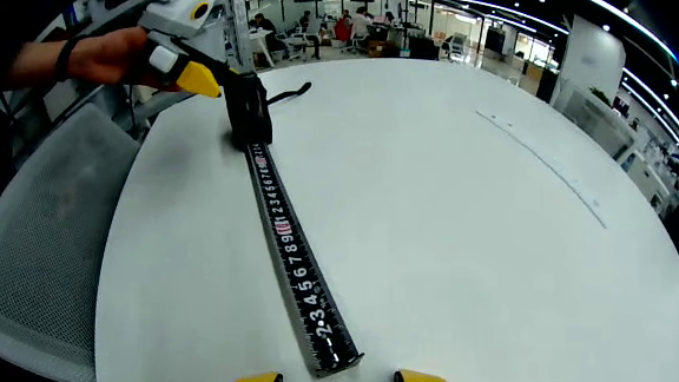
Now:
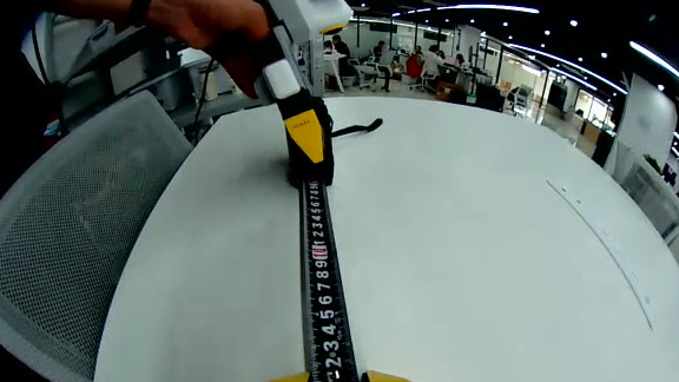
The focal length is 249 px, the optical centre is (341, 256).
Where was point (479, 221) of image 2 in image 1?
[411, 149]
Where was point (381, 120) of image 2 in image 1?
[310, 83]
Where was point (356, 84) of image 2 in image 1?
[286, 57]
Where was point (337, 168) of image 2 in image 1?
[275, 129]
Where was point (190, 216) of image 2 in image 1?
[154, 199]
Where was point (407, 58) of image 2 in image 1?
[335, 23]
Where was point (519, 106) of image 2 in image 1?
[455, 54]
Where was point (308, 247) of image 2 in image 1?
[263, 192]
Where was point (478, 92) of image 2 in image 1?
[411, 45]
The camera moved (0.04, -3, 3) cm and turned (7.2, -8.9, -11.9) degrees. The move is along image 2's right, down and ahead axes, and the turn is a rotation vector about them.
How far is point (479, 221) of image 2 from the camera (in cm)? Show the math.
Match in image 1: (411, 149)
Lens distortion: too large to triangulate
Estimated depth ≈ 21.8 cm
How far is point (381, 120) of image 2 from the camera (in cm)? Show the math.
Match in image 1: (310, 83)
Lens distortion: too large to triangulate
Estimated depth ≈ 39.5 cm
